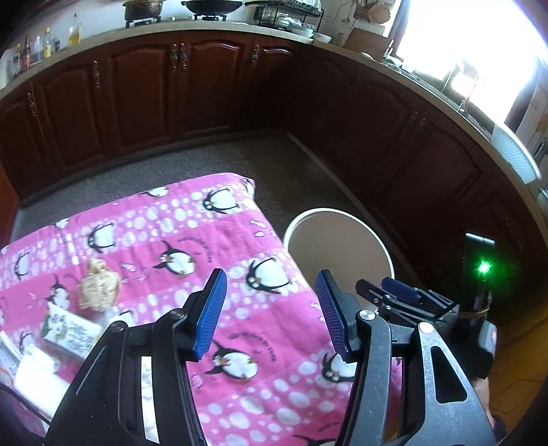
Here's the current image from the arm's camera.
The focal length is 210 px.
How far into the scene is the pink penguin blanket at (144, 240), counting from the camera? Use a full sentence.
Answer:
The camera's distance to the pink penguin blanket at (144, 240) comes out to 24.9 cm.
How far into the scene is the crumpled beige wad at (98, 290), counting from the camera? Use a full sentence.
Answer:
The camera's distance to the crumpled beige wad at (98, 290) comes out to 16.2 cm.
How far into the scene is the point at (245, 199), counting from the camera? Use a full sentence.
Answer:
The camera's distance to the point at (245, 199) comes out to 33.3 cm.
How far into the scene is the cabinets at (376, 137), counting from the camera? Use a full sentence.
Answer:
The camera's distance to the cabinets at (376, 137) comes out to 91.9 cm.
How far into the scene is the point at (245, 115), counting from the camera? Use a full sentence.
Answer:
The camera's distance to the point at (245, 115) comes out to 124.7 cm.
